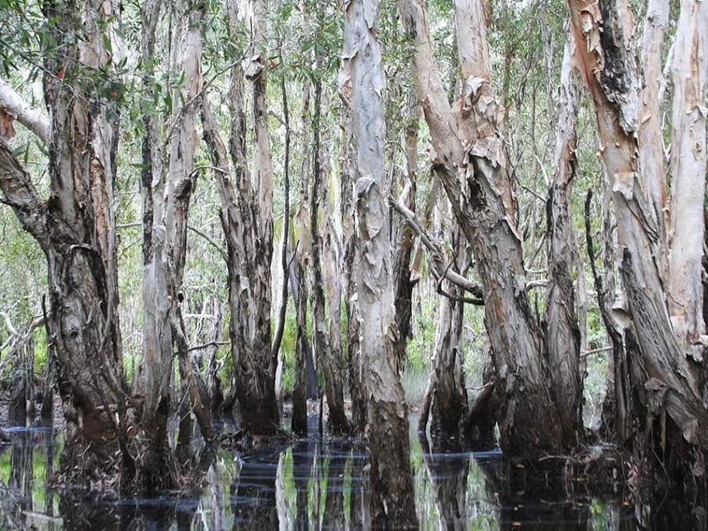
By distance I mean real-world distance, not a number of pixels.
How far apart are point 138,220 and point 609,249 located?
12.2 metres

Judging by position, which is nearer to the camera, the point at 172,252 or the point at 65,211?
the point at 65,211

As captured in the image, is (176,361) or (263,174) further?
(176,361)

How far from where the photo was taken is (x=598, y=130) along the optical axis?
8.37 meters

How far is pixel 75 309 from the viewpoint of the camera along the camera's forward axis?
9.12 metres

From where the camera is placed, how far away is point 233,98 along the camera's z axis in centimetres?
1396

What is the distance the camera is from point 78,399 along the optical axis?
29.5 ft

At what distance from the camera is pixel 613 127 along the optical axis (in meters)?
8.21

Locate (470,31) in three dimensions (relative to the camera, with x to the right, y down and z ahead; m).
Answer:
(1.25, -2.51, 9.93)

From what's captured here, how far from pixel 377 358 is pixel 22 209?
14.6 ft

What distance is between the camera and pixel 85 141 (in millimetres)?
9553

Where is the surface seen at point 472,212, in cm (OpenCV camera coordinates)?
(118, -53, 928)

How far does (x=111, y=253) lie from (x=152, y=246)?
3.69 ft

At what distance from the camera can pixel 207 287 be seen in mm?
24461

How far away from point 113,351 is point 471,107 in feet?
14.7

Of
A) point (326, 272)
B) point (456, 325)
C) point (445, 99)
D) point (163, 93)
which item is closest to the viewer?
point (163, 93)

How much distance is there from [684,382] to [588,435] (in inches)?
95.6

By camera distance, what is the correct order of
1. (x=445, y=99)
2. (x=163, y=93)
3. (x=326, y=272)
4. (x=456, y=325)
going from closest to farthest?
(x=163, y=93), (x=445, y=99), (x=456, y=325), (x=326, y=272)

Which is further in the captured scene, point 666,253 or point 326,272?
point 326,272

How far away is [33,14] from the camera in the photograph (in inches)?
250

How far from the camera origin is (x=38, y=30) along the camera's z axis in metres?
6.29

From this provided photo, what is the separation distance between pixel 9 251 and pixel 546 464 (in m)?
12.8

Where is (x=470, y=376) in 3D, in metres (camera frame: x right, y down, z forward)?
(3.05, 2.91, 24.24)
